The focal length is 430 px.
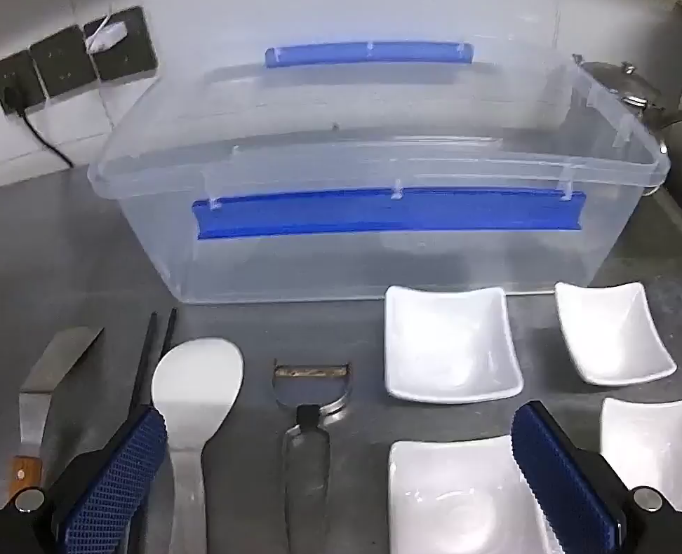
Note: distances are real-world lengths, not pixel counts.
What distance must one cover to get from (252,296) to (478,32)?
39.6 cm

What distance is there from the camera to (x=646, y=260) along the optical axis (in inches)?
13.73

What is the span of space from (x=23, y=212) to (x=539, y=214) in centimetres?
61.5

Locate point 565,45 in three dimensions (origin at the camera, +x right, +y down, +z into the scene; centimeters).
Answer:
(28.2, -29.0, 43.2)

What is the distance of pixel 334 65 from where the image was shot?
0.46 metres

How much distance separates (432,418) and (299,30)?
17.11 inches

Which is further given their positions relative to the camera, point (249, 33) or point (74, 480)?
point (249, 33)

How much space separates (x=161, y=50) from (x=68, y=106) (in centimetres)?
17.1

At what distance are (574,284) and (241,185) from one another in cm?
26.9

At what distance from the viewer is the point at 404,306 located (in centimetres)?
31.4

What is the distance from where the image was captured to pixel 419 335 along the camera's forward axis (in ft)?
0.99

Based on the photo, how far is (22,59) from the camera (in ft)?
1.40

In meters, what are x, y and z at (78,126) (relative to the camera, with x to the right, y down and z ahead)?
(-0.378, -0.219, 0.515)

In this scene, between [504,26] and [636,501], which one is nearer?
[636,501]

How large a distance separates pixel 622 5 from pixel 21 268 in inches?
31.53

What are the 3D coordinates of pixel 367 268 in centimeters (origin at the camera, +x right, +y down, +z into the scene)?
(1.9, -0.6, 31.6)

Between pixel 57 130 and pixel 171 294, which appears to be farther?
pixel 57 130

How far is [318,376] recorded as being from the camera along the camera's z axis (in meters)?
0.31

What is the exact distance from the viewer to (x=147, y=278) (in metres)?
0.39

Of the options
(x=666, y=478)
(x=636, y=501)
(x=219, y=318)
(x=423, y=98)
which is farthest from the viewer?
(x=423, y=98)

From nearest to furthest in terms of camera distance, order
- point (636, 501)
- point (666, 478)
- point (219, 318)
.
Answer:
1. point (636, 501)
2. point (666, 478)
3. point (219, 318)

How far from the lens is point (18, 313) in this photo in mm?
370

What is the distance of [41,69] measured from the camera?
440 millimetres
